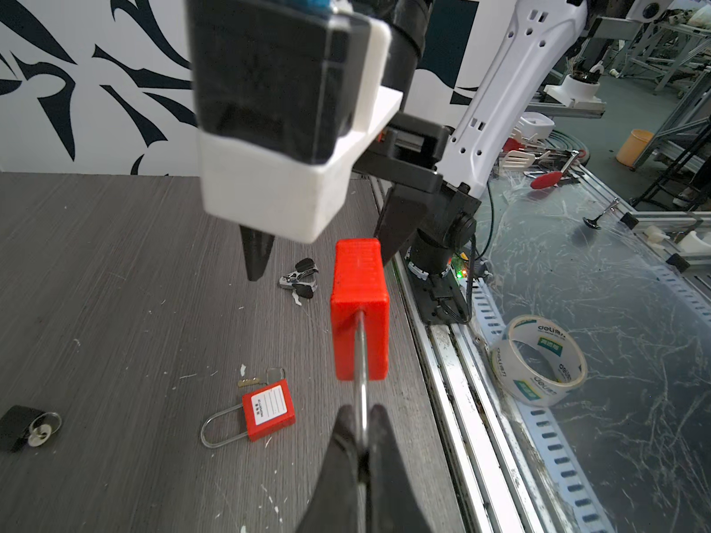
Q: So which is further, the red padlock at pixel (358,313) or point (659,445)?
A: Point (659,445) lies farther out.
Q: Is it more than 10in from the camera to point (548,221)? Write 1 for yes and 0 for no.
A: 1
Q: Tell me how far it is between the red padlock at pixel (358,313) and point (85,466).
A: approx 13.2in
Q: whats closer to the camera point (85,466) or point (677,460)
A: point (85,466)
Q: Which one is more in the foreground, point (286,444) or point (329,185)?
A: Pretty sure it's point (329,185).
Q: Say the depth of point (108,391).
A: 12.5in from the camera.
